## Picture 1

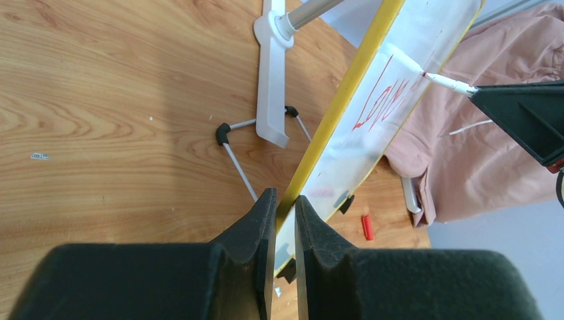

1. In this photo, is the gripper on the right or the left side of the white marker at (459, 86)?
Left
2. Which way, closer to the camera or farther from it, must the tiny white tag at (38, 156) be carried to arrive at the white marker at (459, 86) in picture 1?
Farther
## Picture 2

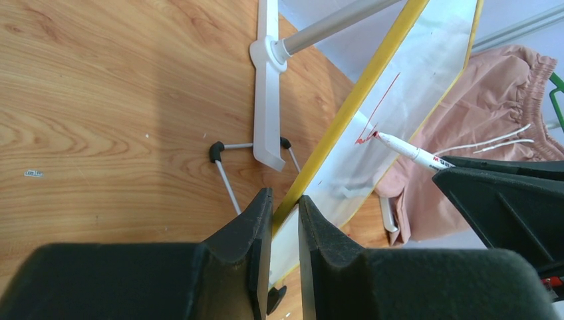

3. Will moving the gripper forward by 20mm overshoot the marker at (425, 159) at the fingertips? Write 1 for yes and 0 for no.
0
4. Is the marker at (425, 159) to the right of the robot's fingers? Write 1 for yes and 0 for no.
1
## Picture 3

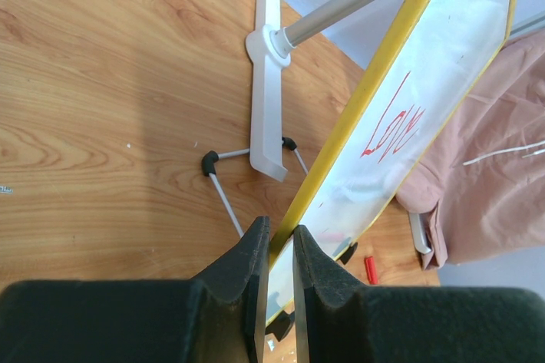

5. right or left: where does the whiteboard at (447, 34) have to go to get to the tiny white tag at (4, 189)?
Left
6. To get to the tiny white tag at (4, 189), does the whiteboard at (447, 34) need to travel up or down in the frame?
Down
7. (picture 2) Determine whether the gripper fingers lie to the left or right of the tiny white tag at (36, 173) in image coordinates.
Right
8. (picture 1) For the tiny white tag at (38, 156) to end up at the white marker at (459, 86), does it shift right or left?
Right
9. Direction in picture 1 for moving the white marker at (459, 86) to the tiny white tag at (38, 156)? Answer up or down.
Down
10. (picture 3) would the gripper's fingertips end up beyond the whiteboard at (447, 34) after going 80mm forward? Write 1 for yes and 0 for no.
1
